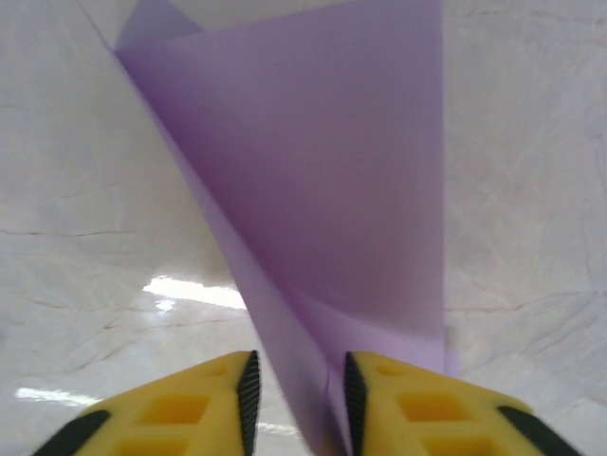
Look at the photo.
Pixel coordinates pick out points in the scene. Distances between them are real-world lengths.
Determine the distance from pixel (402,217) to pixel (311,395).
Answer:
Approximately 68 mm.
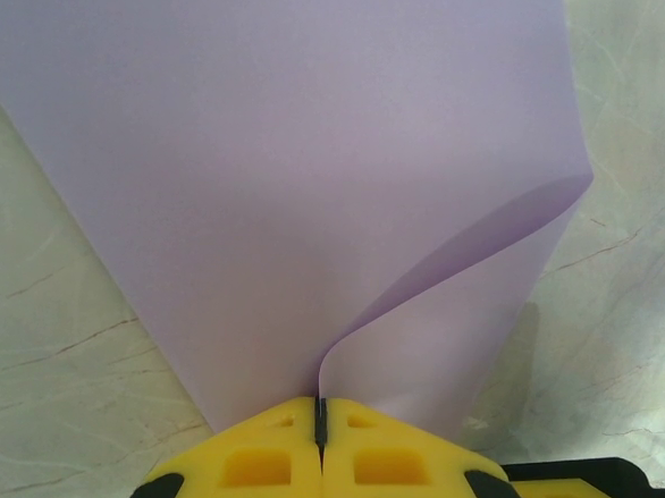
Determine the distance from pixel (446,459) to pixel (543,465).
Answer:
Approximately 65 mm.
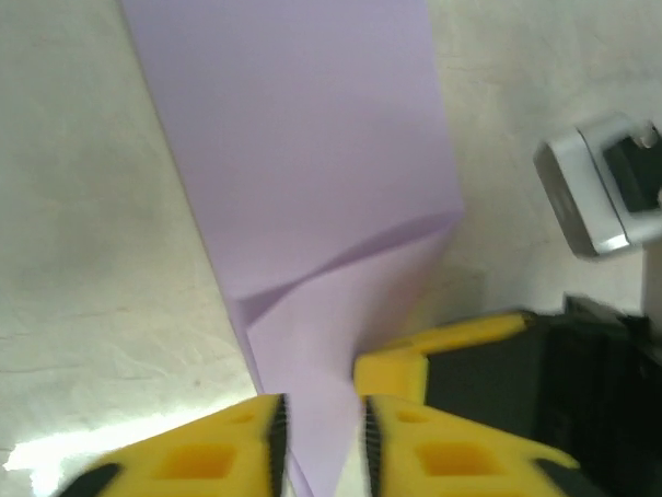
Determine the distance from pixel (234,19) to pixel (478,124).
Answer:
Approximately 107 mm.
